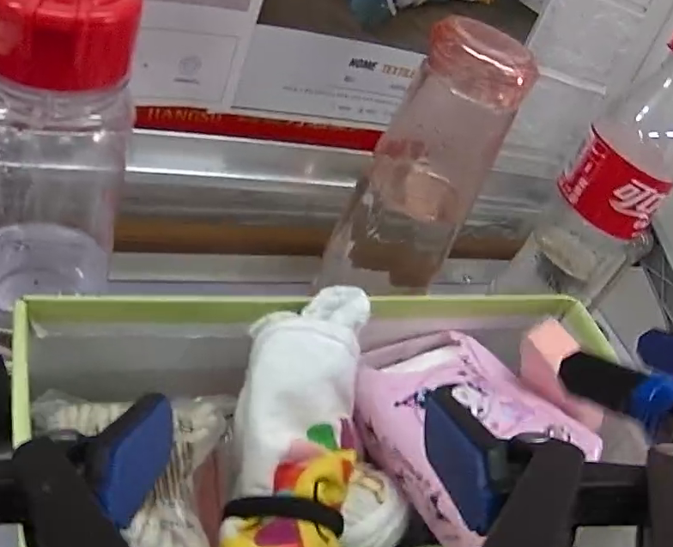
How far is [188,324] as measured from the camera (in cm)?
24.7

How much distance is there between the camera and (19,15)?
17.0 centimetres

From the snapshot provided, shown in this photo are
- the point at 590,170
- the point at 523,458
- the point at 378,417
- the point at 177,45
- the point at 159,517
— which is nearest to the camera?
the point at 523,458

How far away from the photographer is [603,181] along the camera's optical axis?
1.110ft

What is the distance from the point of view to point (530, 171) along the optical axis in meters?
0.402

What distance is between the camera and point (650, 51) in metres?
0.449

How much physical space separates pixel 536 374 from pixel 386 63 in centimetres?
21.5

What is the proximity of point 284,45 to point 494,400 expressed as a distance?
0.727ft

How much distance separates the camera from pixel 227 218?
33.6cm

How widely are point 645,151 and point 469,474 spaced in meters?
0.271

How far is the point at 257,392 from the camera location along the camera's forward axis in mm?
229

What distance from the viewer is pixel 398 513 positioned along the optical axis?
0.248m

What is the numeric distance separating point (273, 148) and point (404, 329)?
0.113 meters

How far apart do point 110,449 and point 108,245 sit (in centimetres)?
17.5

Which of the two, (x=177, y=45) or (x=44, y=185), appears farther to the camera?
(x=177, y=45)

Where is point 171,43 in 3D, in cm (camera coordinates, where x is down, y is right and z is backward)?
(-12.0, -8.6, -31.2)

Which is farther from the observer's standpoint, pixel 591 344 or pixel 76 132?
pixel 591 344

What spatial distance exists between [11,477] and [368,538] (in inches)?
7.12

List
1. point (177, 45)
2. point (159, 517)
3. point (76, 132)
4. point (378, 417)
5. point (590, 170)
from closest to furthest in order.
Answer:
1. point (159, 517)
2. point (76, 132)
3. point (378, 417)
4. point (177, 45)
5. point (590, 170)

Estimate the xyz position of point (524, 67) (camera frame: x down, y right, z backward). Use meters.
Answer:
(-0.090, 0.083, -0.263)

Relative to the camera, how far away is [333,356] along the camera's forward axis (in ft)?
0.798

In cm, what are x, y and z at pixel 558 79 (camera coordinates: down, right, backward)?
(-14.9, 17.3, -46.0)

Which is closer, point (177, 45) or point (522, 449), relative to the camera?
point (522, 449)
